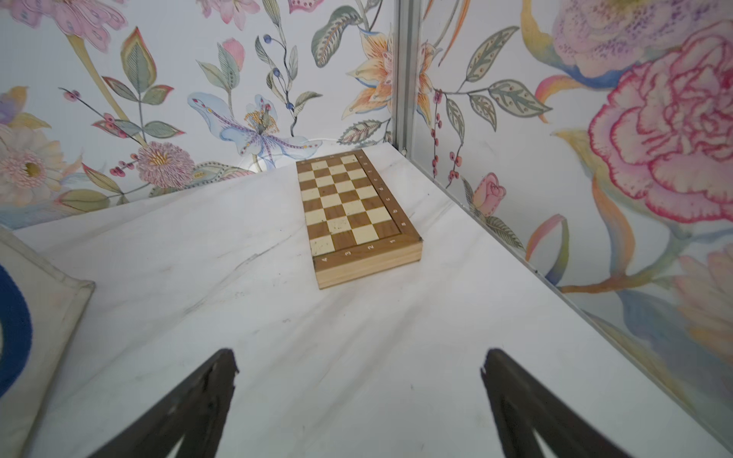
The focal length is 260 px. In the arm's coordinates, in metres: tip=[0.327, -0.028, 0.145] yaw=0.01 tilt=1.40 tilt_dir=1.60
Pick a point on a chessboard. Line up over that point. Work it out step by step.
Chessboard: at (348, 206)
Spot straight below the gripper: below the picture
Gap right in the picture ≈ -0.023 m
Gap up in the picture ≈ 0.242 m
Picture right, in the arm's axes = (cos(yaw), sin(yaw)) = (cos(0.01), sin(0.01)) = (1.000, 0.010)
Picture up, in the arm's axes = (-sin(yaw), cos(yaw)) = (-0.010, 1.000)
Move = gap right × picture right + gap up × picture up = -0.023 × (1.000, 0.010) + 0.242 × (-0.010, 1.000) = (-0.025, 0.242) m
Goal = tip + move = (0.327, -0.028) + (-0.025, 0.242) = (0.302, 0.214) m
Length of the move = √((-0.025)² + 0.242²) = 0.243 m
Lined up already (within 0.02 m)? 0.243 ≥ 0.02, so no
